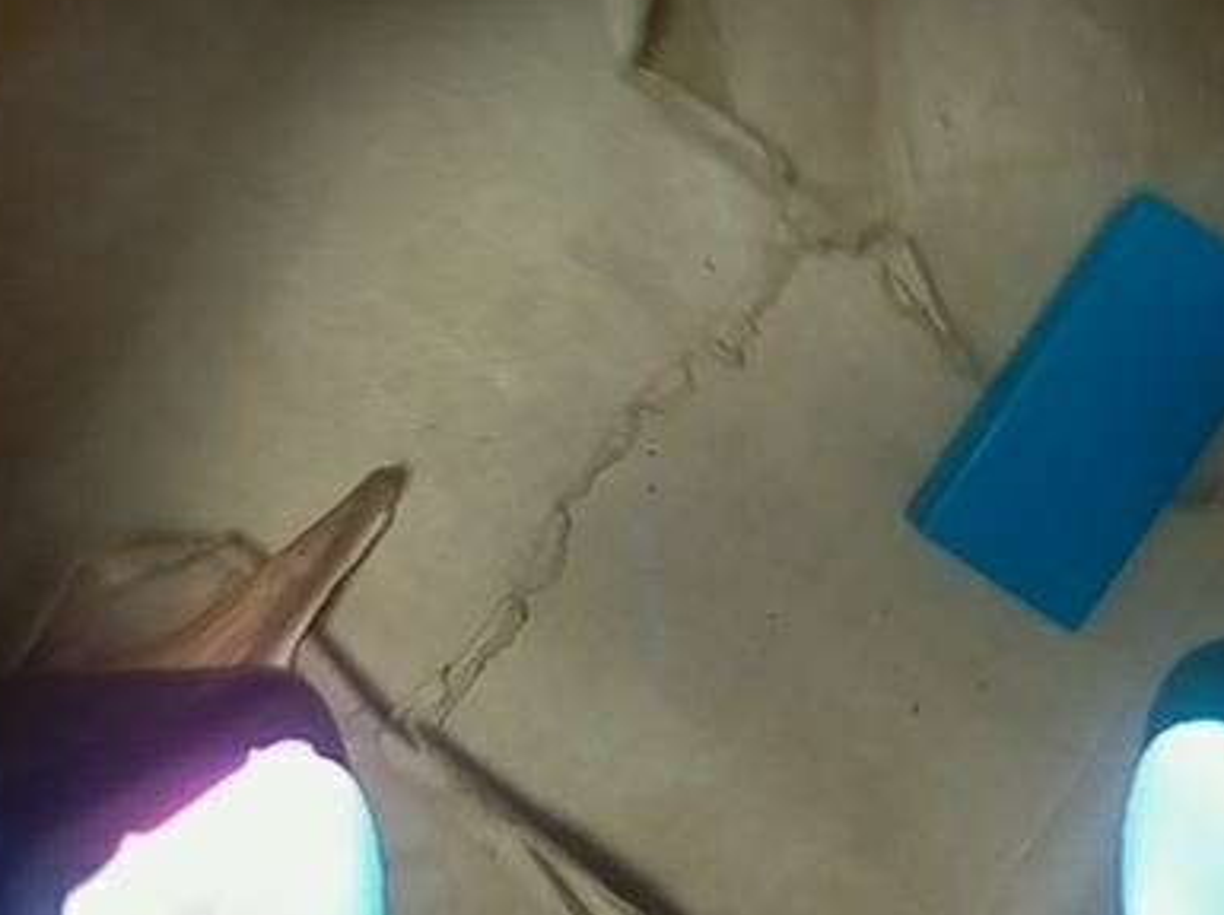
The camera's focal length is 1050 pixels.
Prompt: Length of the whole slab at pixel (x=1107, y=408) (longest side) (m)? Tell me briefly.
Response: A ruler laid along the whole slab at pixel (x=1107, y=408) would read about 0.060 metres.

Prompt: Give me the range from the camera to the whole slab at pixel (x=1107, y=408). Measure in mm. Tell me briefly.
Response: In this image, the depth of the whole slab at pixel (x=1107, y=408) is roughly 152 millimetres.

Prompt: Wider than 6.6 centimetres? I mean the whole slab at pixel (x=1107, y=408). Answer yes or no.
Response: No

